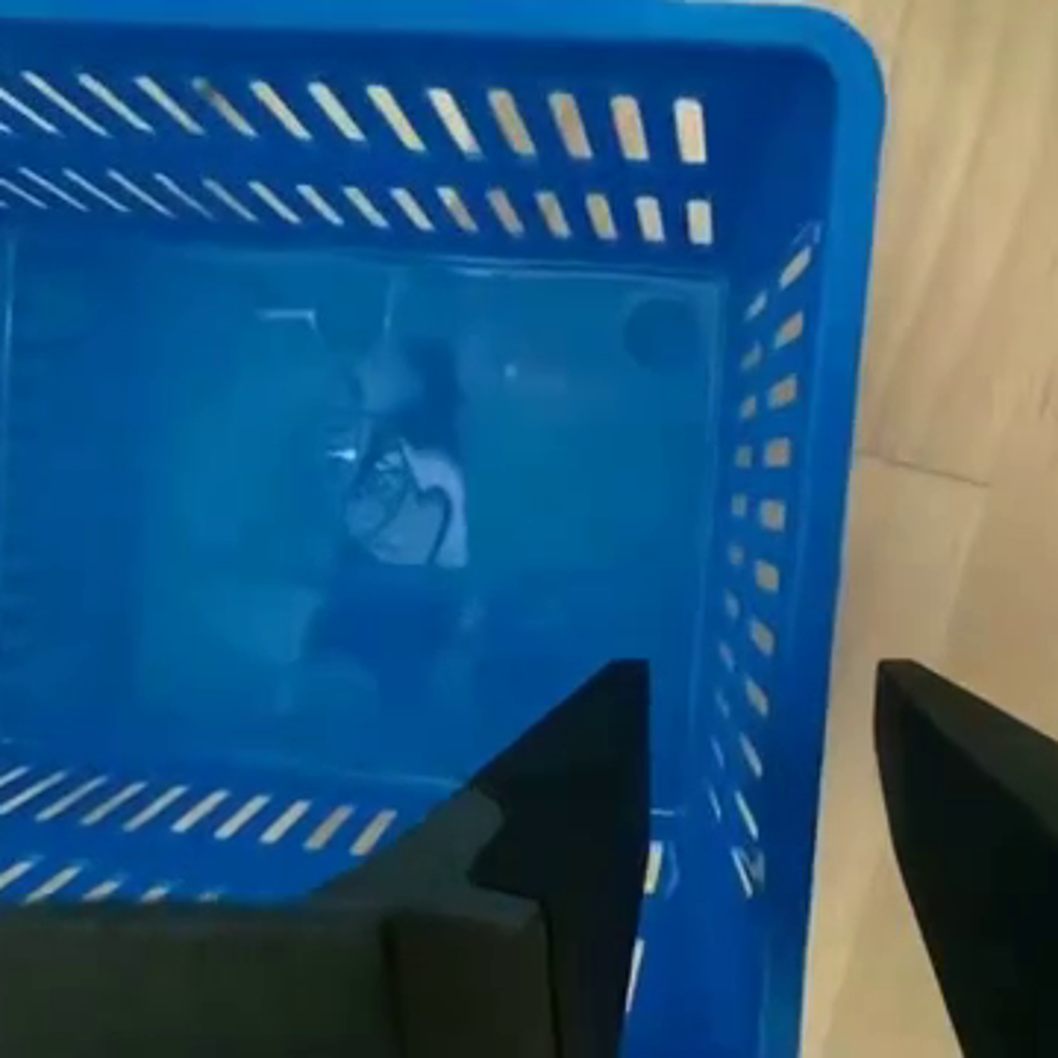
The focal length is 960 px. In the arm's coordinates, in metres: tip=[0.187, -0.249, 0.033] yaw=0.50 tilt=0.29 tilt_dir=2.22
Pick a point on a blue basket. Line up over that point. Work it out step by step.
Blue basket: at (292, 321)
Where the gripper would land: (757, 702)
Gap right in the picture ≈ -0.079 m
Gap up in the picture ≈ 0.053 m
Picture right, in the arm's axes = (cos(yaw), sin(yaw)) = (cos(0.50), sin(0.50)) = (0.878, 0.479)
Picture up, in the arm's axes = (-sin(yaw), cos(yaw)) = (-0.479, 0.878)
Move = gap right × picture right + gap up × picture up = -0.079 × (0.878, 0.479) + 0.053 × (-0.479, 0.878) = (-0.095, 0.009) m
Goal = tip + move = (0.187, -0.249) + (-0.095, 0.009) = (0.092, -0.240) m
Distance to move = √((-0.095)² + 0.009²) = 0.095 m
Lined up before moving (within 0.02 m)? 0.095 ≥ 0.02, so no
